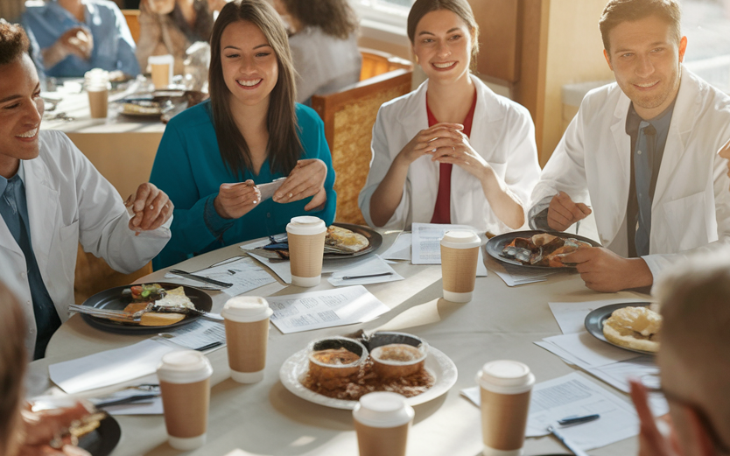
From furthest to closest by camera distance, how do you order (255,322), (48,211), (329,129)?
(329,129), (48,211), (255,322)

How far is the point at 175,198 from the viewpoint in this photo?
8.79 ft

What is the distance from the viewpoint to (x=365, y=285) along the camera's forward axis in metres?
2.10

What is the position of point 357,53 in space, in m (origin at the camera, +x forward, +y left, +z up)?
(4.30, 0.04, 0.86)

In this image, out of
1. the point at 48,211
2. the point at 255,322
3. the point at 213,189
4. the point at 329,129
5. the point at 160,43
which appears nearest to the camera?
the point at 255,322

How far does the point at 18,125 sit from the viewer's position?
82.6 inches

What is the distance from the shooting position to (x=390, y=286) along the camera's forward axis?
210 centimetres

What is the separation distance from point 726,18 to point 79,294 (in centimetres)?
270

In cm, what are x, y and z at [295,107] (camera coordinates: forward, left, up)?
(274, 22, 38)

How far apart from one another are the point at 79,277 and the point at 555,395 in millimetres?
1601

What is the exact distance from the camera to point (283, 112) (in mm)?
2698

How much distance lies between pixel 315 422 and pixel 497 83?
9.25 feet

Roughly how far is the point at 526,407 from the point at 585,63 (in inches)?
111

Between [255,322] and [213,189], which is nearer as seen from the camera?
[255,322]

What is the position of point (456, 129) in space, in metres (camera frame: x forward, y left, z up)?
(2.57, -0.27, 0.29)

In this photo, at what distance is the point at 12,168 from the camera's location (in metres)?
2.20

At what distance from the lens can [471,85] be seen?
119 inches

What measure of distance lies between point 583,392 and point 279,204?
136 centimetres

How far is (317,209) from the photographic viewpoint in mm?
2697

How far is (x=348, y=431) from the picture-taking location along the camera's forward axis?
1439 mm

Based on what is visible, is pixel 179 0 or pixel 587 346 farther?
pixel 179 0

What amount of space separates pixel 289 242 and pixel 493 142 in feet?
3.77

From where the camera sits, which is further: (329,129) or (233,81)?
(329,129)
